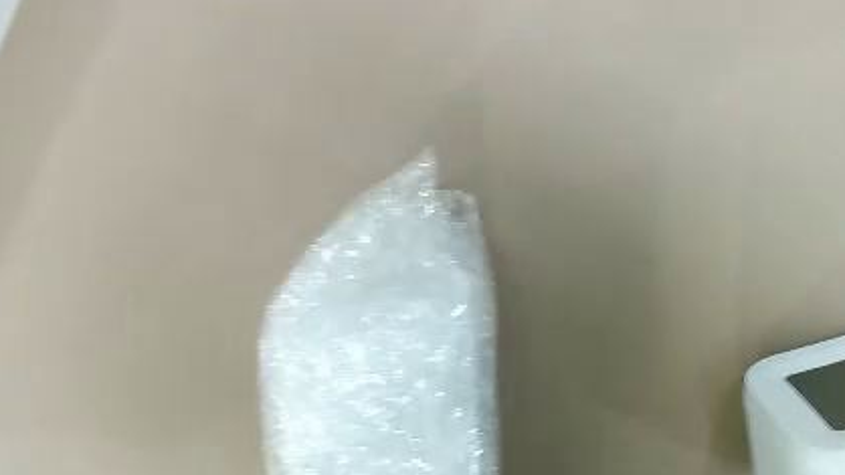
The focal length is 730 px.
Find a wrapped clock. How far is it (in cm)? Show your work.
Position in the image: (393, 441)
Opposite edges: (268, 471), (498, 460)
Size in pixels = sqrt((498 - 268)^2 + (471 - 460)^2) = 230 px
Real size: about 5.8 cm
Depth = focal length * real size / size in pixels = 730 * 5.8 / 230 = 18.4 cm
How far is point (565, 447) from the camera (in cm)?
25.2
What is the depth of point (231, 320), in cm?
24.2
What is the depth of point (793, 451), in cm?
18.9
